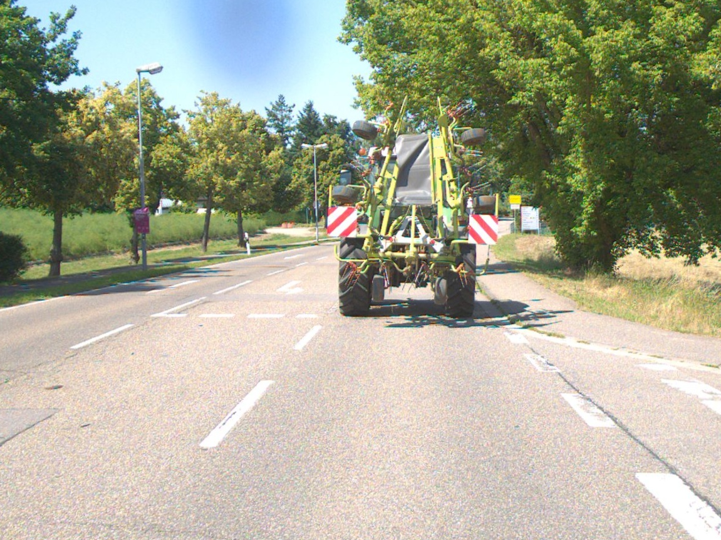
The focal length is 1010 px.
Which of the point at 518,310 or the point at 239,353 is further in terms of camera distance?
the point at 518,310

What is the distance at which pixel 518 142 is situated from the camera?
101 feet

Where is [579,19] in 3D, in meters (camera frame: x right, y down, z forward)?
(5.21, -5.70, 23.62)

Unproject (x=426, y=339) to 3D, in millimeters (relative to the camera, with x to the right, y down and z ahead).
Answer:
(868, 870, 13299)

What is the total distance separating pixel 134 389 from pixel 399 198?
6609 millimetres

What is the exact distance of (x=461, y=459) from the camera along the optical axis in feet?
21.5

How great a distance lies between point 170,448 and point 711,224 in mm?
21309

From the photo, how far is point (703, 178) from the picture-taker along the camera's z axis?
83.2 ft

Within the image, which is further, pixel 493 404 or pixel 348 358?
pixel 348 358

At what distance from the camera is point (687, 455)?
21.5ft

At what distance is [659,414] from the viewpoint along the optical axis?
8.06m

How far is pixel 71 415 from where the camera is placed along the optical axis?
8281mm

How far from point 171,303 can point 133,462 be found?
508 inches

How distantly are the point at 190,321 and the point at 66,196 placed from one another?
2289 centimetres

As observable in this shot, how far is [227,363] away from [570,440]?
4.93 metres

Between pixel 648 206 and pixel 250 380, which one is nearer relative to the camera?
pixel 250 380

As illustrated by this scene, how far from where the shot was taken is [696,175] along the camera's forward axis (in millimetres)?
26944

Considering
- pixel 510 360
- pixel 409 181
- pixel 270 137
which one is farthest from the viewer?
pixel 270 137

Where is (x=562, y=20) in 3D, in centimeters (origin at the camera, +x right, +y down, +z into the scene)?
(441, -519, 2168)

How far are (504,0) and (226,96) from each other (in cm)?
3579

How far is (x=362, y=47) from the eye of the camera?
3212 centimetres

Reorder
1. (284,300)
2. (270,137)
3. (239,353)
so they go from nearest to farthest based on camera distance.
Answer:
(239,353)
(284,300)
(270,137)

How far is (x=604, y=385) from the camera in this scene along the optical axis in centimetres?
964
